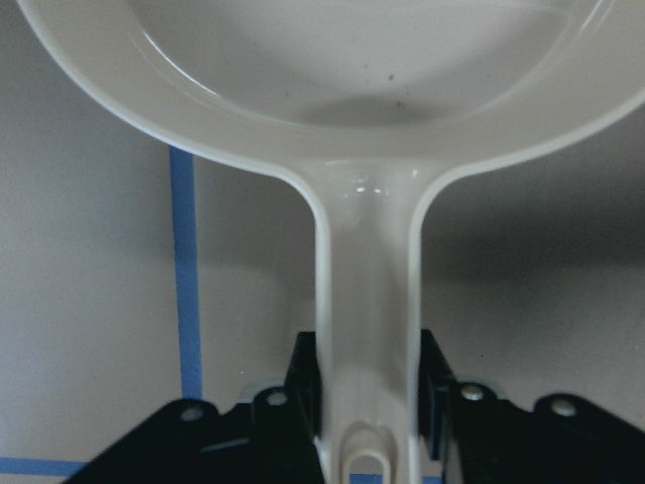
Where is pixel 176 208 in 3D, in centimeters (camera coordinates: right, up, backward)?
(-6.7, 1.4, -20.4)

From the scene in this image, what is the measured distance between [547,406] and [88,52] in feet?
0.55

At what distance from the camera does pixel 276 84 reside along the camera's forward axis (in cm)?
18.7

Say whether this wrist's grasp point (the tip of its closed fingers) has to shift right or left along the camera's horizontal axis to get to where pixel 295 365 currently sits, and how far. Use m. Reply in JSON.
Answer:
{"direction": "left", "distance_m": 0.021}

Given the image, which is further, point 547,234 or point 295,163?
point 547,234

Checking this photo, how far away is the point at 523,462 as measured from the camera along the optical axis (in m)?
0.08

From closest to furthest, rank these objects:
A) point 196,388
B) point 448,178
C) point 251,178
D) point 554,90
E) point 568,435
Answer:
point 568,435 → point 448,178 → point 554,90 → point 251,178 → point 196,388

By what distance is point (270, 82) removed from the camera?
0.19 meters

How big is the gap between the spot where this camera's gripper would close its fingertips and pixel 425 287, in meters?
0.07

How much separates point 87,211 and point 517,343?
0.20 m

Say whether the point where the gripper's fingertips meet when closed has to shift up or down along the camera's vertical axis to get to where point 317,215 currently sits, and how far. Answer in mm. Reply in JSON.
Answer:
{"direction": "up", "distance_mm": 47}

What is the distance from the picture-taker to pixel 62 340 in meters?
0.22

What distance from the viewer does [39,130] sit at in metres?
0.20

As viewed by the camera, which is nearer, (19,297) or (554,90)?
(554,90)

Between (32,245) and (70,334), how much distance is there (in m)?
0.04

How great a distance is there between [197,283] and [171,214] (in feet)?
0.11

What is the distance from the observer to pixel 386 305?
15.1cm

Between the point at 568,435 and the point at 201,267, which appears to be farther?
the point at 201,267

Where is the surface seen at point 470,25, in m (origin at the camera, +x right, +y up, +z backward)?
(0.054, 0.083, -0.182)

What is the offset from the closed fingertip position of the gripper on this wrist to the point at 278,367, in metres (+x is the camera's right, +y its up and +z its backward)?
(-0.036, -0.022, -0.065)

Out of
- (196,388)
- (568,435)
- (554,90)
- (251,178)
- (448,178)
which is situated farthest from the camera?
(196,388)

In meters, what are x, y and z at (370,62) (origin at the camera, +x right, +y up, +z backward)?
(0.016, 0.070, -0.186)

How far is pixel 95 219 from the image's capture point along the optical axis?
0.21 meters

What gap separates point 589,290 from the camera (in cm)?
21.5

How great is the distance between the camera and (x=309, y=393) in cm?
12.2

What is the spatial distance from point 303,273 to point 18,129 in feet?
0.44

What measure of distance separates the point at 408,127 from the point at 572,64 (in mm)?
65
